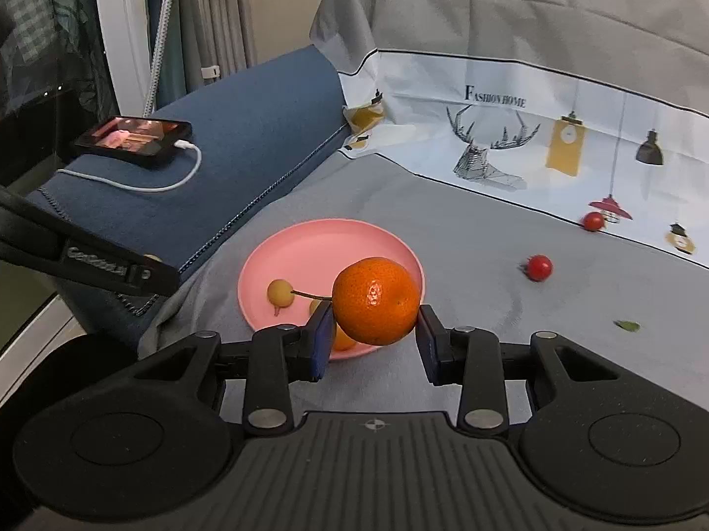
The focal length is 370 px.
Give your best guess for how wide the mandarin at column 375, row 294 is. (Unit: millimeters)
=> 33 millimeters, roughly.
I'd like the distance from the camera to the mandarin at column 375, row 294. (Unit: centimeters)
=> Depth: 13.1 centimeters.
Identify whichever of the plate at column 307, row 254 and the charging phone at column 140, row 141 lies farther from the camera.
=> The plate is more distant.
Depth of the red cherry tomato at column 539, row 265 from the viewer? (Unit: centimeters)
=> I'd estimate 40.4 centimeters.
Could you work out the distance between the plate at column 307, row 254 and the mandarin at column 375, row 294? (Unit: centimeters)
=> About 31.0 centimeters apart.
